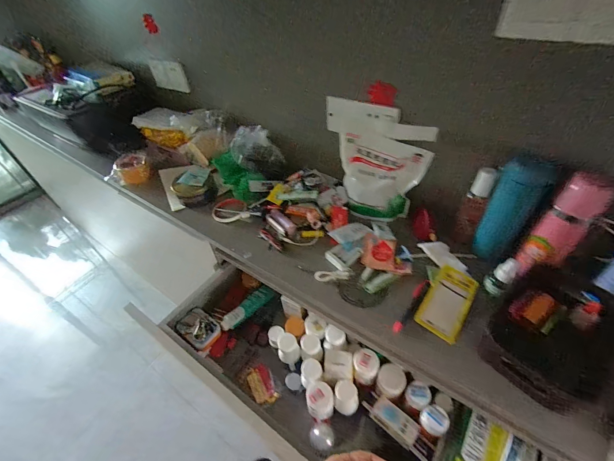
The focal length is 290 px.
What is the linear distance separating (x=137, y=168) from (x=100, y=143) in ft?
1.552

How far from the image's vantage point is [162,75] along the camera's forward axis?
3.099 ft

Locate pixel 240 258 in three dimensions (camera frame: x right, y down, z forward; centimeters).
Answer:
(-14.4, 6.0, 63.2)

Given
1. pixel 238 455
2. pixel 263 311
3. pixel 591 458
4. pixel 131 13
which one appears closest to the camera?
pixel 591 458

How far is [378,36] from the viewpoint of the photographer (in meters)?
0.560

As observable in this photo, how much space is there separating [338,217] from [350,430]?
16.50 inches

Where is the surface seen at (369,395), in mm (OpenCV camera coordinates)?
(126, 332, 583)

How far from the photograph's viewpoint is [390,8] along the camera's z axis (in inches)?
20.77

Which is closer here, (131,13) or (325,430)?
(325,430)

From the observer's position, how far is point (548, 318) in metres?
0.458

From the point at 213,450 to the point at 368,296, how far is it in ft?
4.108

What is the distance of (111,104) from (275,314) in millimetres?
1049

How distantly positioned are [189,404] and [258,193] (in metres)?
1.180

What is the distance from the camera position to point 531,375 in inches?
16.37

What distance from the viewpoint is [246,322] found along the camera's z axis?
2.398 ft

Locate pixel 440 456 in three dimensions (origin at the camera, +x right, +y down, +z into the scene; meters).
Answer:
(0.240, 0.407, 0.521)

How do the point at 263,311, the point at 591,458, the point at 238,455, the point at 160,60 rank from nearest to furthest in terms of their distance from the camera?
the point at 591,458
the point at 263,311
the point at 160,60
the point at 238,455

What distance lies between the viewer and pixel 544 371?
0.415m

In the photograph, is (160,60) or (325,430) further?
(160,60)

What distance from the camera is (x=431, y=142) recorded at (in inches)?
21.79

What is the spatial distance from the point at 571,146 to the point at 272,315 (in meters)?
0.677

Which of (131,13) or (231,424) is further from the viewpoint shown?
(231,424)

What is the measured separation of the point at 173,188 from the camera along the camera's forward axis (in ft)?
2.424
